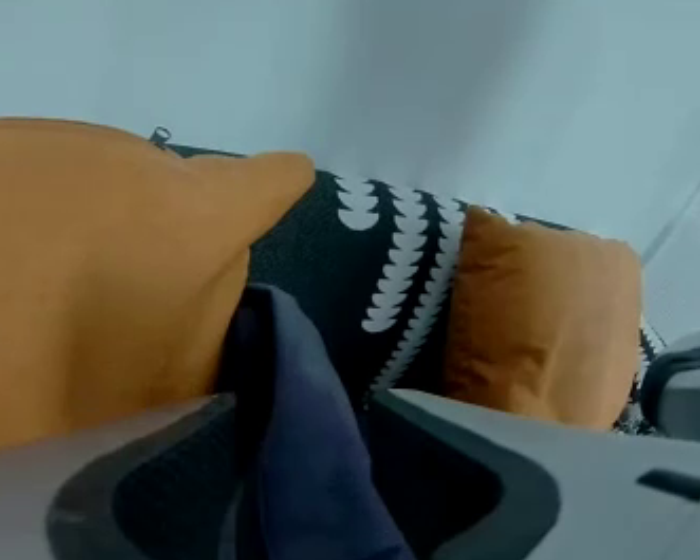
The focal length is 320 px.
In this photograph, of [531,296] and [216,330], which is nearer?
[216,330]

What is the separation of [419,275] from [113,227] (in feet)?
1.081

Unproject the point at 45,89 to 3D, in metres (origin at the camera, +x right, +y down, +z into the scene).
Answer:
(-0.248, -0.152, 0.163)

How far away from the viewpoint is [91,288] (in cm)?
9.6

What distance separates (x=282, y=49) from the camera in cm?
22.2

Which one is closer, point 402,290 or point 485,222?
point 485,222

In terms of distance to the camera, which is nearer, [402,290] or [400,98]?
[400,98]

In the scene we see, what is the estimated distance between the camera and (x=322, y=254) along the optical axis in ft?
1.031

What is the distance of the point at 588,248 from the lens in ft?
1.086

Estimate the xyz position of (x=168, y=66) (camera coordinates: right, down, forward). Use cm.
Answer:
(-14.4, -17.2, 19.7)

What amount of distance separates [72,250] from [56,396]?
0.193ft

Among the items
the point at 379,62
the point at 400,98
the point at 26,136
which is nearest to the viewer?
the point at 26,136

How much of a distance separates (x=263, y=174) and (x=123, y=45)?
0.188m

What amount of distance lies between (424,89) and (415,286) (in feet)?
0.727

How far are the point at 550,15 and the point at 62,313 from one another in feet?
1.635

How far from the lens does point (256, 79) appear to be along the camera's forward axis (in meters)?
0.233

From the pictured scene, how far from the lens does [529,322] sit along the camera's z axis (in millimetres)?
316

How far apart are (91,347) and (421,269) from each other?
0.336m

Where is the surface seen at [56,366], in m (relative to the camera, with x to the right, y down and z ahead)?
(-0.109, 0.037, 0.091)

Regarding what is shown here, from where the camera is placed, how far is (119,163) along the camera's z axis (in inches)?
4.27

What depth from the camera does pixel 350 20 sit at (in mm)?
222

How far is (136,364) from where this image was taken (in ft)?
0.355

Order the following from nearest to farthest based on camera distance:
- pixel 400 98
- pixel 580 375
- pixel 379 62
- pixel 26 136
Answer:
pixel 26 136 < pixel 379 62 < pixel 400 98 < pixel 580 375
